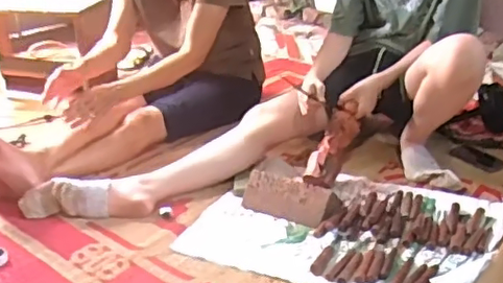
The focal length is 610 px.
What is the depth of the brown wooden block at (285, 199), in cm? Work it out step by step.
Edges: (246, 185), (337, 211)
Real span ≈ 22.2 cm
Apparent span = sqrt((337 - 246)^2 + (211 - 185)^2) = 95 px
Depth = focal length * real span / apparent span = 610 * 22.2 / 95 = 142.5 cm
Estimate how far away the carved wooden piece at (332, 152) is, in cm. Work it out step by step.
Edges: (352, 110), (314, 185)
Real span ≈ 20.8 cm
Apparent span = sqrt((352 - 314)^2 + (185 - 110)^2) = 84 px
Depth = focal length * real span / apparent span = 610 * 20.8 / 84 = 151.0 cm
